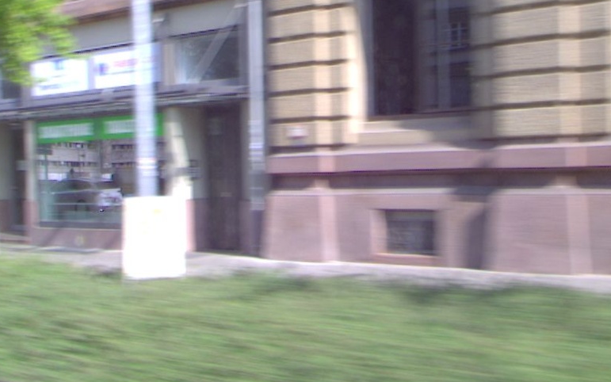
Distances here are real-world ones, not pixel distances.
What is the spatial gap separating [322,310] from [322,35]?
664 cm

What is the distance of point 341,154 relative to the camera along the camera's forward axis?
11829mm

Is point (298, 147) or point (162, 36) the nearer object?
point (298, 147)

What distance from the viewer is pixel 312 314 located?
600cm

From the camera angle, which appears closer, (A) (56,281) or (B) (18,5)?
(A) (56,281)

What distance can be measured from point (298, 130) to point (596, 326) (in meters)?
7.48

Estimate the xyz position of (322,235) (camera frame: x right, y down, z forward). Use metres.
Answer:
(0.27, 0.65, 11.85)

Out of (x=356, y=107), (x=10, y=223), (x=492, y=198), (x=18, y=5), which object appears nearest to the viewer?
(x=18, y=5)

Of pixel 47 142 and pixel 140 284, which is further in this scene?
pixel 47 142

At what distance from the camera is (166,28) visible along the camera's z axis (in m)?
13.7

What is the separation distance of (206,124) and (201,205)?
144 centimetres

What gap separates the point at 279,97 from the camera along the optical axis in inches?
486

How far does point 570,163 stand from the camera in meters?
9.75

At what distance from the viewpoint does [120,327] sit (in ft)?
19.9

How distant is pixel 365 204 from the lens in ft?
38.0

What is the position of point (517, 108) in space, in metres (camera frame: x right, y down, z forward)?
(2.82, -1.06, 10.26)

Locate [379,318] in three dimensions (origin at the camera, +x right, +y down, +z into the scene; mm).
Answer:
(561, 928, 5861)

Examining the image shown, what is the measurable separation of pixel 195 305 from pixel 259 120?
6.64 m

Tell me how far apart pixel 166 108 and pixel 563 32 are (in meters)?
7.04

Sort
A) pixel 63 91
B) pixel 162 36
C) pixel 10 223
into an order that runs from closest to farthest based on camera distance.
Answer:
pixel 162 36
pixel 63 91
pixel 10 223

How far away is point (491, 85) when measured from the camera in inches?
415

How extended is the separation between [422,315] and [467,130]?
5693 mm

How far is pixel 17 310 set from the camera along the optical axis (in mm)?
6834
